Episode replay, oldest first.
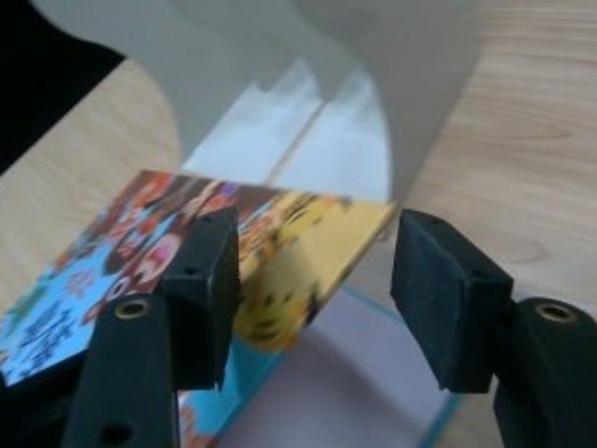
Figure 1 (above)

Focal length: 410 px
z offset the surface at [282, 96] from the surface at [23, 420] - 247 millimeters
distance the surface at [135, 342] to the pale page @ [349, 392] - 123 millimeters
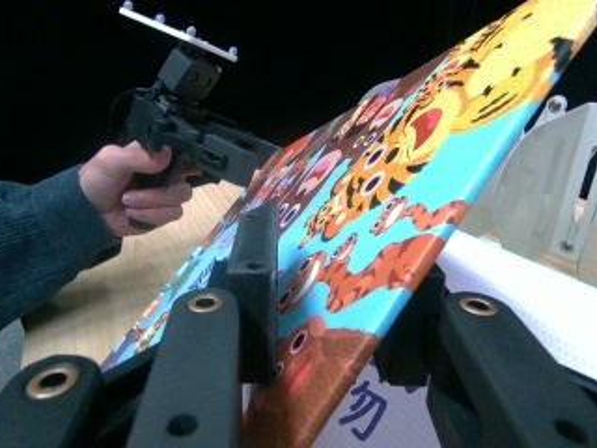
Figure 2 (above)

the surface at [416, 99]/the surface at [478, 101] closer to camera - the surface at [478, 101]
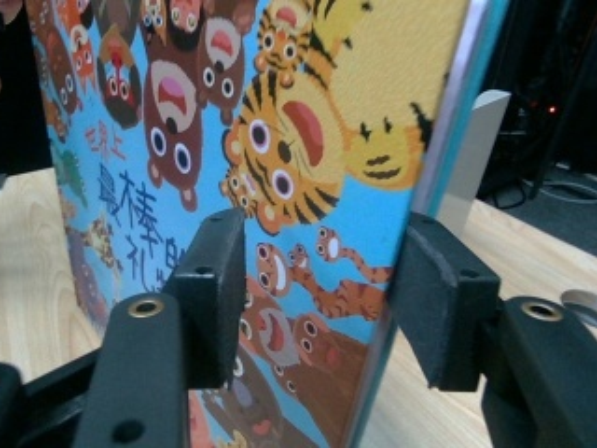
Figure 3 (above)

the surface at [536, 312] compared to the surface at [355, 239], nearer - the surface at [536, 312]
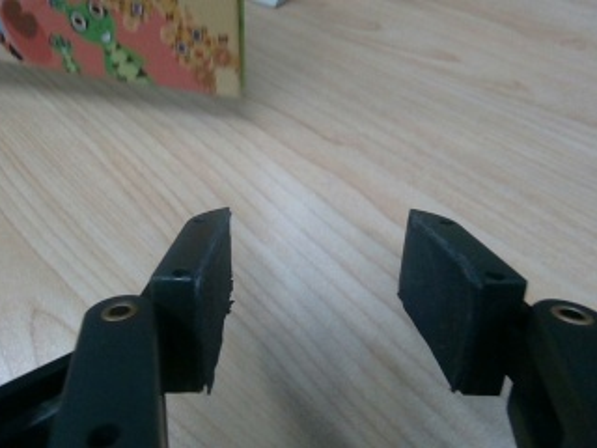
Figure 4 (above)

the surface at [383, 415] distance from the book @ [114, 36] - 171 millimeters
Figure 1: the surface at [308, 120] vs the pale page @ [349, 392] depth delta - 112 millimeters
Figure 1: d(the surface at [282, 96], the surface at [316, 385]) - 214 millimeters
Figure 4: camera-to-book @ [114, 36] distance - 163 millimeters
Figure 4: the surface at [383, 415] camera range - 111 millimeters
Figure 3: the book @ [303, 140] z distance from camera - 93 millimeters
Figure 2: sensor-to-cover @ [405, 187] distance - 91 millimeters
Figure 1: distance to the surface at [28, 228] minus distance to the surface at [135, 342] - 298 millimeters
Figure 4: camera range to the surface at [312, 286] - 134 millimeters
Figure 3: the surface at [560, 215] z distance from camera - 1708 millimeters
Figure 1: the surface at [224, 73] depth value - 311 millimeters
